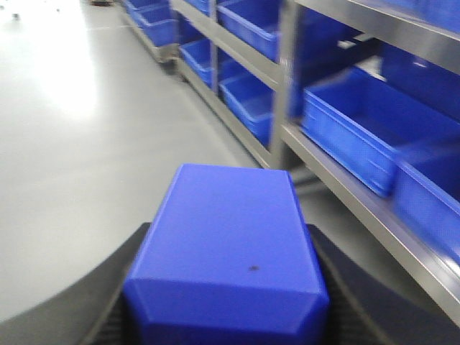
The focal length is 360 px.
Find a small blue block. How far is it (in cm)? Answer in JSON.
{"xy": [224, 273], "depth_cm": 8.6}
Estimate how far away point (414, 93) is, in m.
1.236
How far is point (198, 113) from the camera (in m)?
2.230
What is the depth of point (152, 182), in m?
1.689
